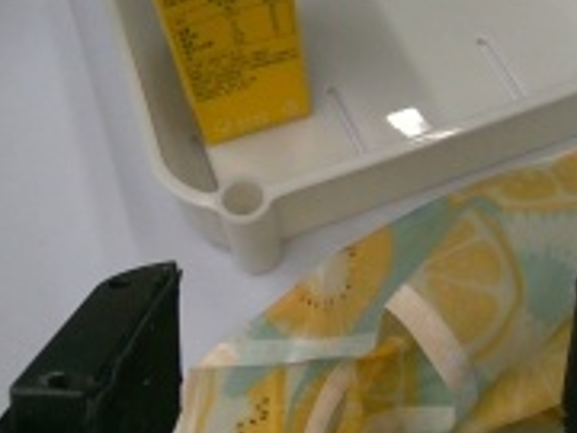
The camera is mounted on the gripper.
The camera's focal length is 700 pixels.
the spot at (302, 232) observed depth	24 cm
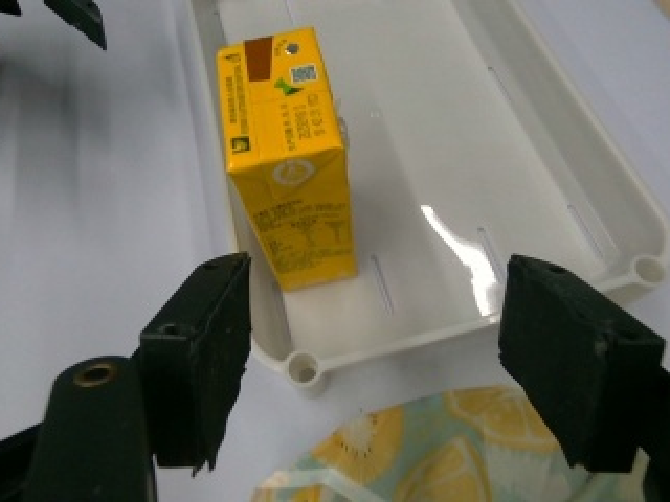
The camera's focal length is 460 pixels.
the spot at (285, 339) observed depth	23 cm
